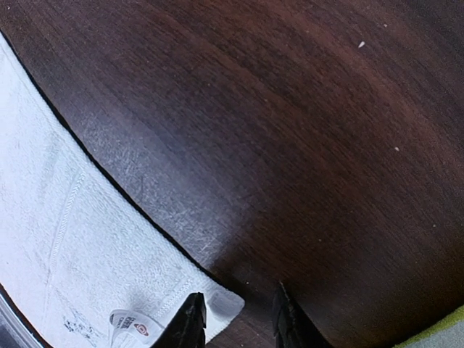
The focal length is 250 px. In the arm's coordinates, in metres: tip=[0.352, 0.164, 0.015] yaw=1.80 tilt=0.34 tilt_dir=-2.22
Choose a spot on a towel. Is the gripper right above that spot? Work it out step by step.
Towel: pixel (83, 257)
Where the gripper would land: (242, 297)
Error right in the picture ≈ -0.093 m
Error up in the picture ≈ 0.002 m
Picture right, in the arm's axes = (cos(yaw), sin(yaw)) = (cos(1.80), sin(1.80)) = (-0.227, 0.974)
Picture up, in the arm's axes = (-sin(yaw), cos(yaw)) = (-0.974, -0.227)
Move = error right * picture right + error up * picture up = -0.093 * (-0.227, 0.974) + 0.002 * (-0.974, -0.227) = (0.019, -0.091) m
Goal = tip + move = (0.352, 0.164) + (0.019, -0.091) = (0.371, 0.073) m
Distance to move = sqrt(0.019^2 + (-0.091)^2) = 0.093 m
Lined up (within 0.02 m)? 0.093 >= 0.02, so no
